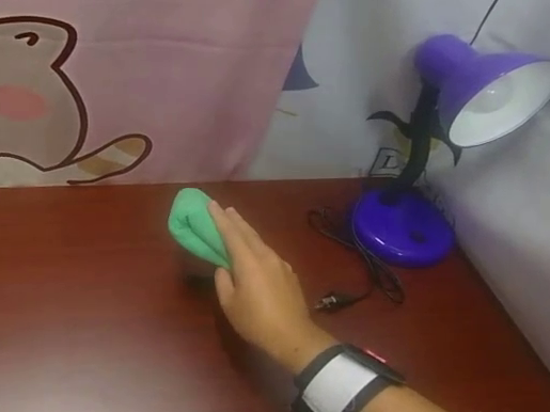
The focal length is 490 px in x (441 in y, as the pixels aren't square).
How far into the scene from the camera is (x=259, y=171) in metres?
0.741

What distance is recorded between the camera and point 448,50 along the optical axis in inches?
22.39

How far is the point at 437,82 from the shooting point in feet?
1.845

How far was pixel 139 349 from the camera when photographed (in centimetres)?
49.8

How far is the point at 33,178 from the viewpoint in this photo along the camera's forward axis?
0.622m

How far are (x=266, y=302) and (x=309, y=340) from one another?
0.048 m

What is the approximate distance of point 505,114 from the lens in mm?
550

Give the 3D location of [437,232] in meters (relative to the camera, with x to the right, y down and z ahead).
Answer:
(0.217, 0.040, 0.730)

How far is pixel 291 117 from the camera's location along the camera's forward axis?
667 millimetres

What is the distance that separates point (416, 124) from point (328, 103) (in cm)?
11.2

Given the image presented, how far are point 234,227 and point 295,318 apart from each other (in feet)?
0.352

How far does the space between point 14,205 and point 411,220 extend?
0.570 m

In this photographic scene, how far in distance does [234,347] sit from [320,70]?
37.3 centimetres

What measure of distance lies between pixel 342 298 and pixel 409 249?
133mm

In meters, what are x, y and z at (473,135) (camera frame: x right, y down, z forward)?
(0.198, -0.079, 0.551)

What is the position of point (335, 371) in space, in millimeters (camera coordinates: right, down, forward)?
(45, 142, 398)

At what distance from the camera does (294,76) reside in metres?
0.609

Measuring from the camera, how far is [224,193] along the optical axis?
768mm
